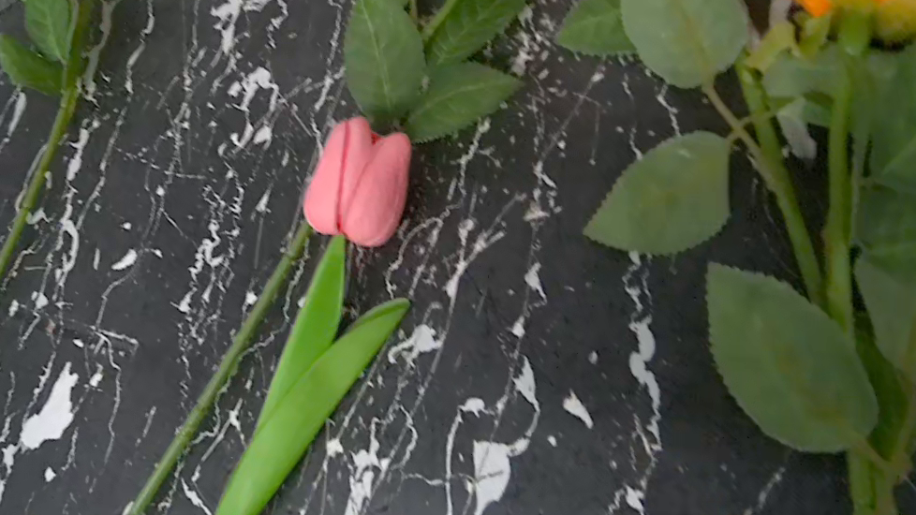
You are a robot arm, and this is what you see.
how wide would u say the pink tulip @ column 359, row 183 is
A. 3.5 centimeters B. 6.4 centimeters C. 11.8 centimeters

A.

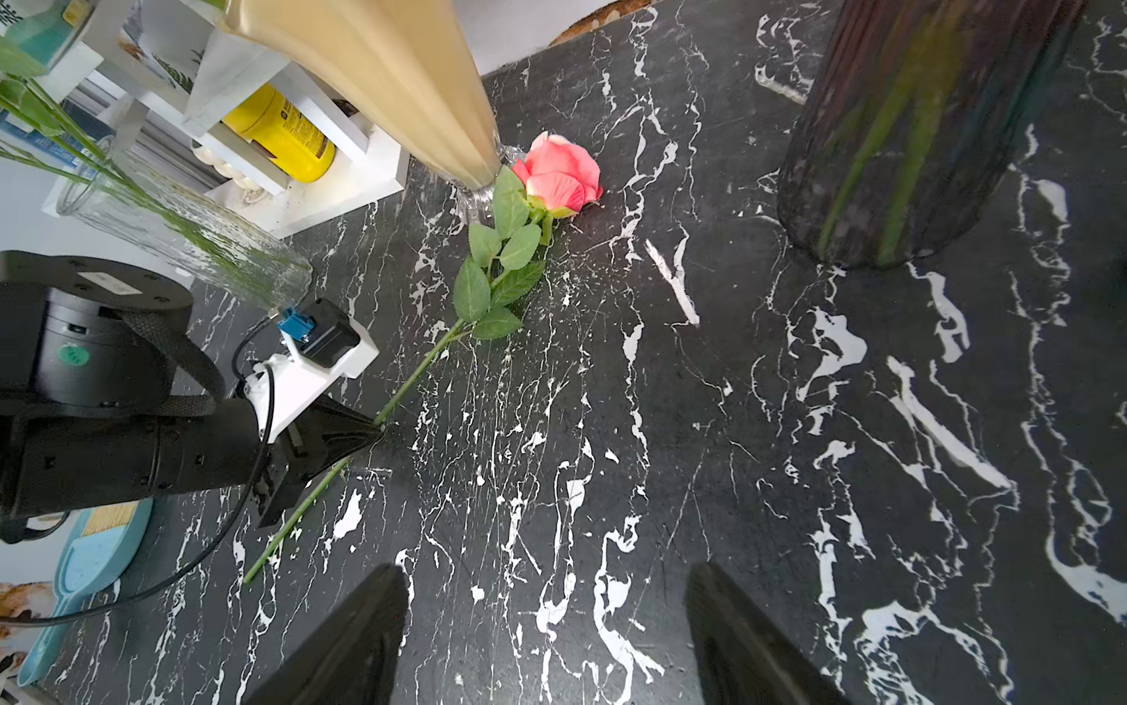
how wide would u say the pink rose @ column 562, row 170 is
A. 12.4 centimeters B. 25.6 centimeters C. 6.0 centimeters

C.

